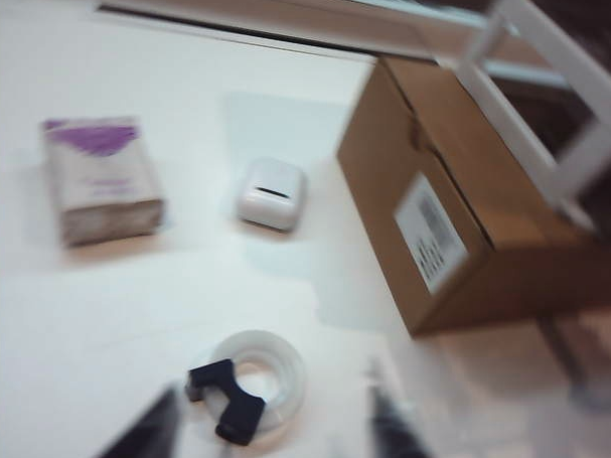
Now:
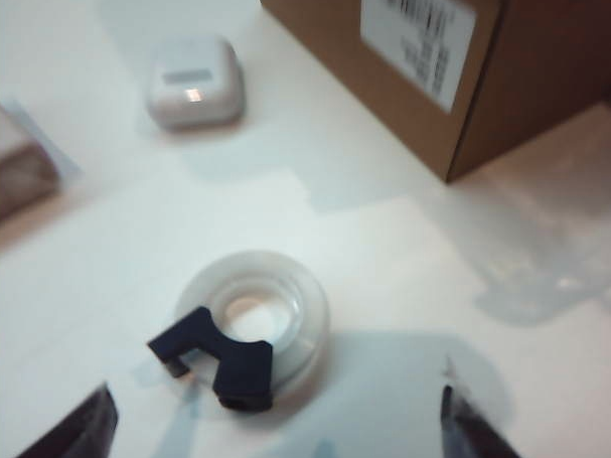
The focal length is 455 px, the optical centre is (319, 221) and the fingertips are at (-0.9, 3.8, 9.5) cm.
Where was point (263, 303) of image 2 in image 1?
[261, 371]
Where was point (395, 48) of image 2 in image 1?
[413, 239]
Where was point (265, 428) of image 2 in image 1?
out of view
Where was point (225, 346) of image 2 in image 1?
[236, 392]
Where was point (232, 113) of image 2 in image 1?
[288, 227]
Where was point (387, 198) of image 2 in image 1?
[369, 331]
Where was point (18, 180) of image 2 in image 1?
[138, 219]
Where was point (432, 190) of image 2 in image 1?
[401, 338]
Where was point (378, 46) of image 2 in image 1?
[403, 231]
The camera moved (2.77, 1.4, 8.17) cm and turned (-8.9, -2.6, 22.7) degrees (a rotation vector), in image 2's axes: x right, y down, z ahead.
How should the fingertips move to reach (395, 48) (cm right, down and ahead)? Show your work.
In image 1: (413, 239)
Lens distortion: small
Corrected for the turn = (413, 239) rotated by (8.9, 2.6, -22.7) degrees = (421, 127)
Parallax in y = 127 - 48 = 79 px
Pixels from centre = 127 - 221 = -94 px
Depth = (focal length * move down - pixels from centre * move ahead) / parallax = (455 * 1.4 - (-94) * 8.17) / 79 = (637 - (-767.98)) / 79 = 1404.98 / 79 = 17.8 cm
Right of the camera = (x - centre x) * depth / focal length = (395 - 319) * 17.8 / 455 = 3.0 cm
Down from the camera = (y - centre y) * depth / focal length = (48 - 221) * 17.8 / 455 = -6.8 cm
From the fingertips = (right, down, depth) - fingertips = (3.0, -6.8, 17.8) - (-0.9, 3.8, 9.5) = (3.9, -10.6, 8.3) cm
Would closing now pinch that exact spot? no
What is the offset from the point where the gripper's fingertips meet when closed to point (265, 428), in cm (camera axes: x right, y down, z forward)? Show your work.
In image 1: out of view, so can't triangulate
Depth ~ 14.2 cm
Right of the camera = (x - centre x) * depth / focal length = (265 - 319) * 14.2 / 455 = -1.7 cm
Down from the camera = (y - centre y) * depth / focal length = (428 - 221) * 14.2 / 455 = 6.5 cm
From the fingertips = (right, down, depth) - fingertips = (-1.7, 6.5, 14.2) - (-0.9, 3.8, 9.5) = (-0.8, 2.7, 4.7) cm
Would closing now pinch that exact spot? no
